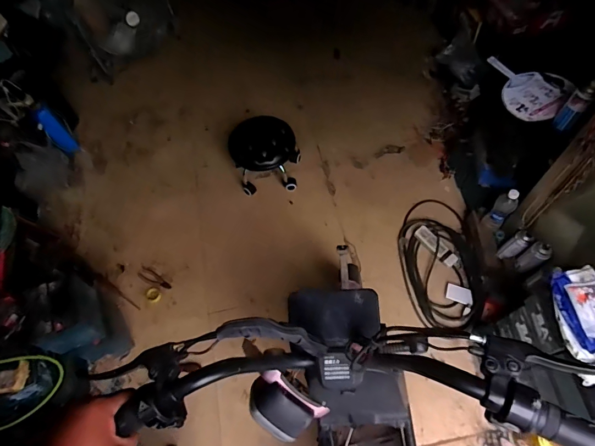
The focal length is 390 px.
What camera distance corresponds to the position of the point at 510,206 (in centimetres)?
134.8

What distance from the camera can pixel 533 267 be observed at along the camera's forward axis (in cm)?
127.2

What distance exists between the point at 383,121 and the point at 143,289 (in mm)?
1393

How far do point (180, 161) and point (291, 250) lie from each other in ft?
2.731

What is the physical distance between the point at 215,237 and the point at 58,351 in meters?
0.663

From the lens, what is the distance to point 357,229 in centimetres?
164.4

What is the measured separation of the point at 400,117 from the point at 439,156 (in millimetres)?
302

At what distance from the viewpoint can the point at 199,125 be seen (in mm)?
2056

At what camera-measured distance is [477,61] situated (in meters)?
1.973

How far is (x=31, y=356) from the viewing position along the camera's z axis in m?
1.082

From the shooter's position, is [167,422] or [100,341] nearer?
[167,422]

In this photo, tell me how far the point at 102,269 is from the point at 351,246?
3.292 feet

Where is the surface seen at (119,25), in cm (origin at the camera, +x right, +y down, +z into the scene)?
(-96.6, -107.0, 209.2)

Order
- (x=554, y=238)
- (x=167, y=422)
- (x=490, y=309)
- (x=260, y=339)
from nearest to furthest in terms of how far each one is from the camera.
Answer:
(x=167, y=422), (x=260, y=339), (x=554, y=238), (x=490, y=309)

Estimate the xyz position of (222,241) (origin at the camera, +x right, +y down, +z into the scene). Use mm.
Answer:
(-308, 78, 1597)

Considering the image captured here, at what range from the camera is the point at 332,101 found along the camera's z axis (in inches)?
83.85

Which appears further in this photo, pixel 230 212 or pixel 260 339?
pixel 230 212

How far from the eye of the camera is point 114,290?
4.970ft

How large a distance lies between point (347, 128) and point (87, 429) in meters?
1.762

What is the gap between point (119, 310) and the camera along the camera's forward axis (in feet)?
4.899

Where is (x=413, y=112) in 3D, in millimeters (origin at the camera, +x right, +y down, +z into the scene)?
(607, -575, 2017)

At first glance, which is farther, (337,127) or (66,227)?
(337,127)

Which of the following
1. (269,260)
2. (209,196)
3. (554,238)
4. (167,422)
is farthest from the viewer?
(209,196)
